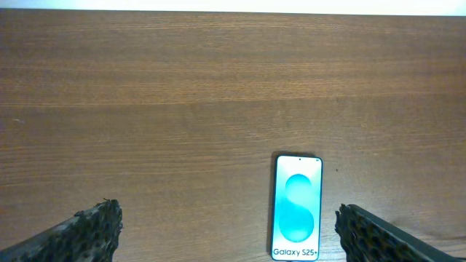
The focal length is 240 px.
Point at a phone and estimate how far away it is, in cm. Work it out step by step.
Location: (295, 241)
Edge pixels: (273, 207), (321, 209)
Apparent size = √((321 - 273)² + (209 - 207)²) = 48 px
Physical size ≈ 7.7 cm
Depth = focal length · physical size / apparent size = 240 · 7.7 / 48 = 38.5 cm
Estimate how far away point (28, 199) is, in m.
0.32
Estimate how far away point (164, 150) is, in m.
0.35
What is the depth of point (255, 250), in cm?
35.7
